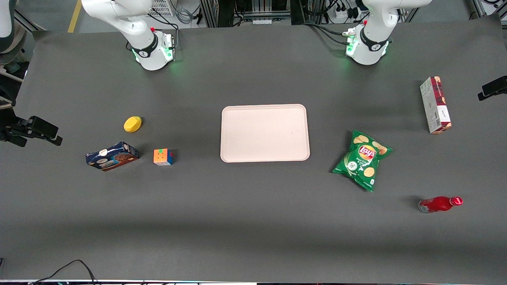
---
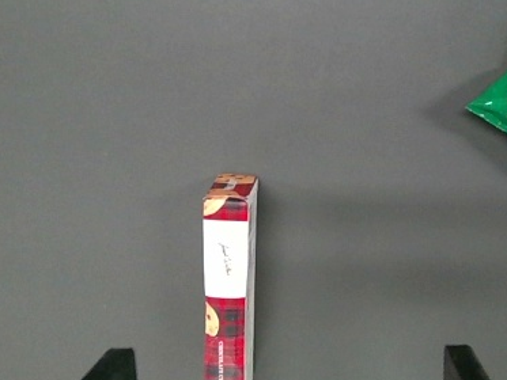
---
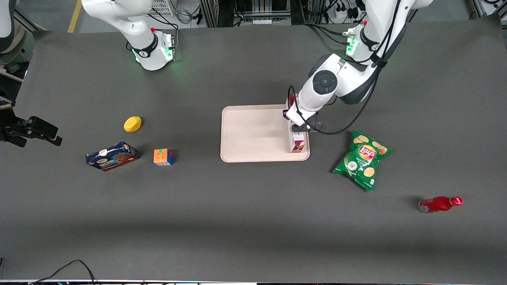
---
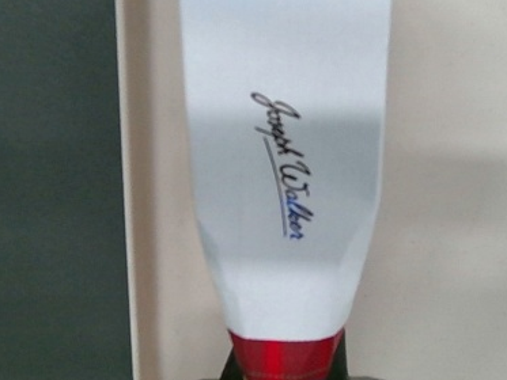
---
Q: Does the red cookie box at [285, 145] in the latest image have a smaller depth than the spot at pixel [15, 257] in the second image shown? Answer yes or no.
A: Yes
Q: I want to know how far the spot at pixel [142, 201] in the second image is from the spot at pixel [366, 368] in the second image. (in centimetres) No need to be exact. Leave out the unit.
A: 30
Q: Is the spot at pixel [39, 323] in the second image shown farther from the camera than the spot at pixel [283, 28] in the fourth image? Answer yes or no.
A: Yes
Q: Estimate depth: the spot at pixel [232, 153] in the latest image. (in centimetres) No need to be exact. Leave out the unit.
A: 11
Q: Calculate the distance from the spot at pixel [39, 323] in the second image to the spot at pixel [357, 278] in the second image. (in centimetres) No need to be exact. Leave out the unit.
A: 35
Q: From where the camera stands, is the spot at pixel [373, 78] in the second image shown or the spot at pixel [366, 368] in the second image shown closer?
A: spot at pixel [373, 78] in the second image shown
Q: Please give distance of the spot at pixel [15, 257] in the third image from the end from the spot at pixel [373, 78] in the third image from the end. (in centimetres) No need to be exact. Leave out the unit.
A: 42
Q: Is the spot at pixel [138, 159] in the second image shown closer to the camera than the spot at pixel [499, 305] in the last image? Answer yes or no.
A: No
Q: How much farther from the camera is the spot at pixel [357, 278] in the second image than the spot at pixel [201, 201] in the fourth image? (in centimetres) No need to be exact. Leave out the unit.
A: 44
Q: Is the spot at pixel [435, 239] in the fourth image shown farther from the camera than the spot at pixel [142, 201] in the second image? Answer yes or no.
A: No
